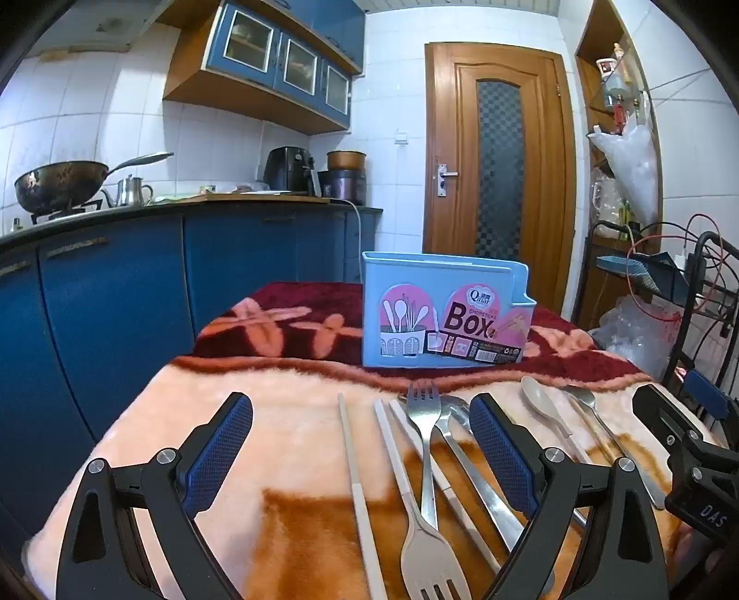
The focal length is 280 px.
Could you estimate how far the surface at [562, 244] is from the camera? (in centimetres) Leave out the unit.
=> 122.2
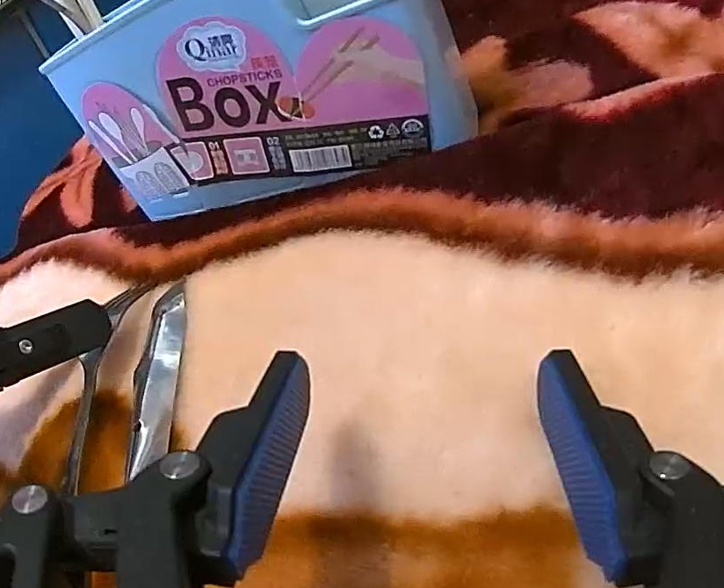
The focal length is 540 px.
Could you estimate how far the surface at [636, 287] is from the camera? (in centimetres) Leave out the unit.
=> 12.9
